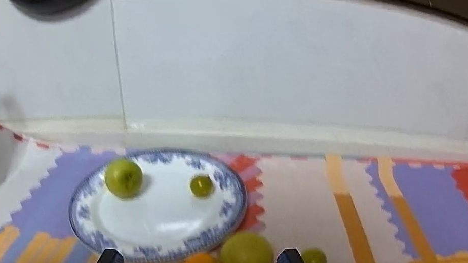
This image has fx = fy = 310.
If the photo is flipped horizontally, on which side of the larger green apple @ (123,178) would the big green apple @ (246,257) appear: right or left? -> left
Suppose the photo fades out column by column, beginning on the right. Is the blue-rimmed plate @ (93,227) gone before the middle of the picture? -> no
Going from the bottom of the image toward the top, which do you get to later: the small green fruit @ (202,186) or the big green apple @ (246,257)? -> the small green fruit
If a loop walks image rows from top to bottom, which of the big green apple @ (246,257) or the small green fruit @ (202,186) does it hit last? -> the big green apple
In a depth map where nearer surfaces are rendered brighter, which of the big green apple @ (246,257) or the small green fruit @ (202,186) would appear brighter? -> the big green apple
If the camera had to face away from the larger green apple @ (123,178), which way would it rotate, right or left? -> right
